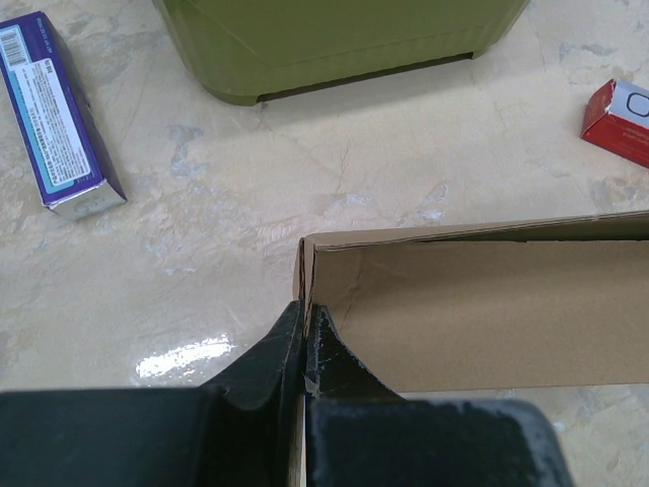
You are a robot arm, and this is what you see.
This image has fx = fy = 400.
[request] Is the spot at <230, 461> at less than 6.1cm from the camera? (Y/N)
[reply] Y
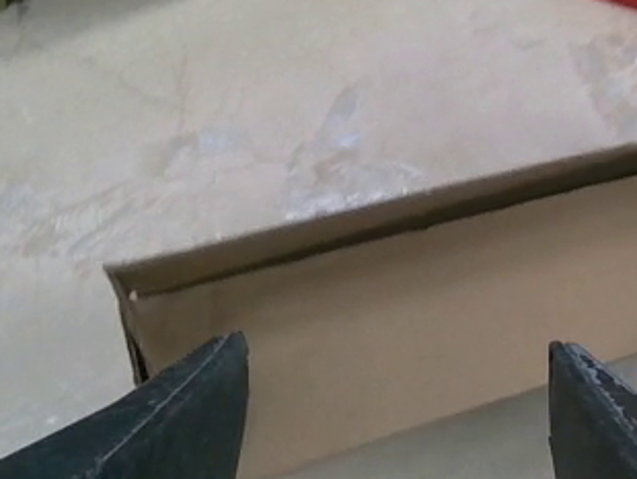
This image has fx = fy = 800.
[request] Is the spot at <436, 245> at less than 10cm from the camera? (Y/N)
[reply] N
